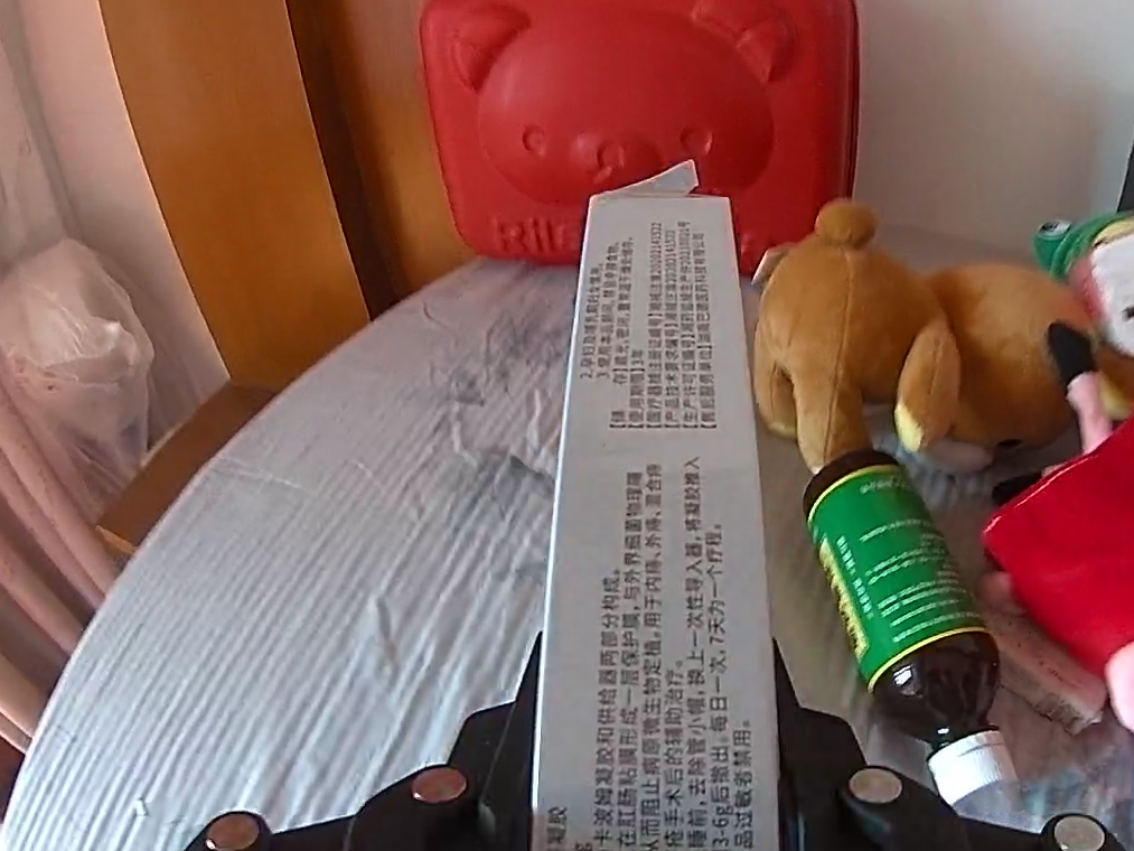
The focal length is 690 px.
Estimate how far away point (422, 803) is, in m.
0.07
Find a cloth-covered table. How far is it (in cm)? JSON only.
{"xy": [317, 563], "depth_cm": 31.3}
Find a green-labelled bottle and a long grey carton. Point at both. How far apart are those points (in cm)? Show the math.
Green-labelled bottle: at (899, 597), depth ≈ 23.0 cm
Long grey carton: at (653, 451), depth ≈ 9.9 cm
Gap in the image plane ≈ 9.9 cm
Depth gap = 23.0 − 9.9 = 13.1 cm
Total distance = √(gap in the image plane² + depth gap²) = √(9.9² + 13.1²) = 16.4 cm
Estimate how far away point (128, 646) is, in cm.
27.8
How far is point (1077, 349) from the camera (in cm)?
24.3
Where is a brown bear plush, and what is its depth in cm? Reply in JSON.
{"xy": [888, 351], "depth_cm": 26.7}
